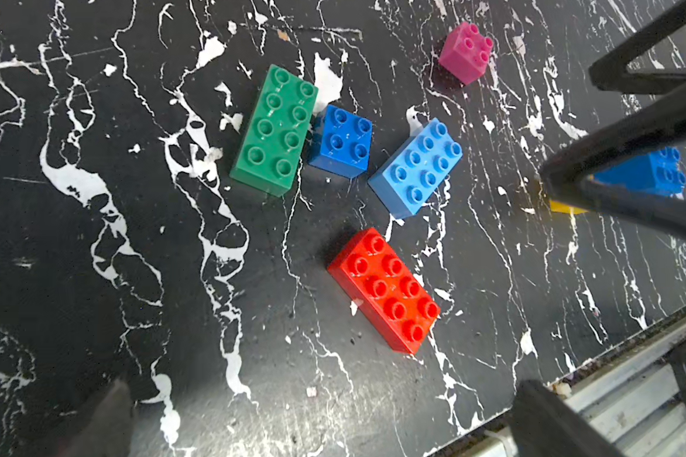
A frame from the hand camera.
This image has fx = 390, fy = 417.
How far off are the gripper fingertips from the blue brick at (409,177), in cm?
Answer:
The separation between the fingertips and the blue brick at (409,177) measures 16.7cm.
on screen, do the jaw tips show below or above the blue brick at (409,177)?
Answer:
In the 2D image, the jaw tips are below the blue brick at (409,177).
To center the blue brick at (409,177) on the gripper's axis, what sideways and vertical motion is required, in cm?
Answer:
To line the gripper up with the blue brick at (409,177) in its own frame, it should move 5.3cm right and 2.0cm down.
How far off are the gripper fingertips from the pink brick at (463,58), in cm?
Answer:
The separation between the fingertips and the pink brick at (463,58) measures 26.1cm.
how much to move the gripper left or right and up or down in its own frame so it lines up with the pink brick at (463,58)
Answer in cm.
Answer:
Aligning the claw with the pink brick at (463,58) in the tool frame takes 10.4cm right and 3.3cm up.
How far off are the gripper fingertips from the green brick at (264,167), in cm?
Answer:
The separation between the fingertips and the green brick at (264,167) measures 13.0cm.
